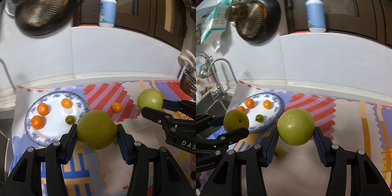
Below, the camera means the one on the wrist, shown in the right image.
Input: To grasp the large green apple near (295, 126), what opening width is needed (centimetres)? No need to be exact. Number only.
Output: 5
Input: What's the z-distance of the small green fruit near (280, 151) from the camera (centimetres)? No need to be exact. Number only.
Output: 19
